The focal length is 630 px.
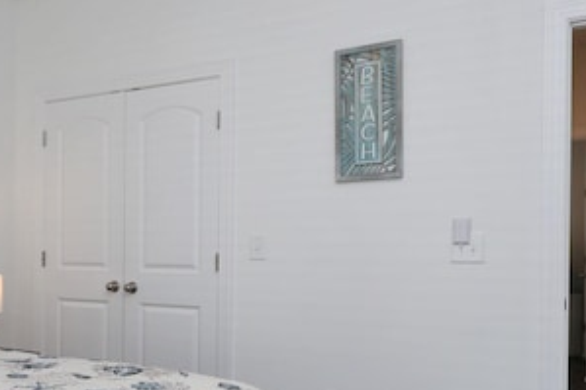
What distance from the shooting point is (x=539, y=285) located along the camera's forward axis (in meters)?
2.61

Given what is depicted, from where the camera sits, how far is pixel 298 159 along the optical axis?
3.03 metres

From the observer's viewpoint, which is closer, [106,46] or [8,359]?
[8,359]

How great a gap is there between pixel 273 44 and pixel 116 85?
936 mm

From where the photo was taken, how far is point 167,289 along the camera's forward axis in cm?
324

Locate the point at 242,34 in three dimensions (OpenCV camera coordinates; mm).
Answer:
(-268, -784, 3189)

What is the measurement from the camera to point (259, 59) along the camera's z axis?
315 centimetres

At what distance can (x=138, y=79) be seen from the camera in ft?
11.1

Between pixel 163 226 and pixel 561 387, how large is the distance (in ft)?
6.37

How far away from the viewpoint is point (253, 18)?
317 centimetres

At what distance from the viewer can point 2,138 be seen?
361 cm

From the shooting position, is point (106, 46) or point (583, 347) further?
point (583, 347)

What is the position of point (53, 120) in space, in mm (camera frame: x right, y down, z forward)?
(-1423, -446, 3620)

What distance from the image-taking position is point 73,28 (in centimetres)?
360

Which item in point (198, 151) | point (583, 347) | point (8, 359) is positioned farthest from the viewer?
point (583, 347)

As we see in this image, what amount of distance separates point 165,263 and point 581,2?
2.13 m

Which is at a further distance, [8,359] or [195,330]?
[195,330]

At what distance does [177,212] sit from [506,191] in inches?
61.1

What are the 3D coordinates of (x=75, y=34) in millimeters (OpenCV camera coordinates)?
(-1268, -930, 3598)

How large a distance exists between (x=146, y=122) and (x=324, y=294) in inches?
52.8

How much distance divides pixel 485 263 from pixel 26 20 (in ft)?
9.62

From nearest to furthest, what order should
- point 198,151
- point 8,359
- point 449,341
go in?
1. point 8,359
2. point 449,341
3. point 198,151

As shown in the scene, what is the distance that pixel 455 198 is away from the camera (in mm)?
2772
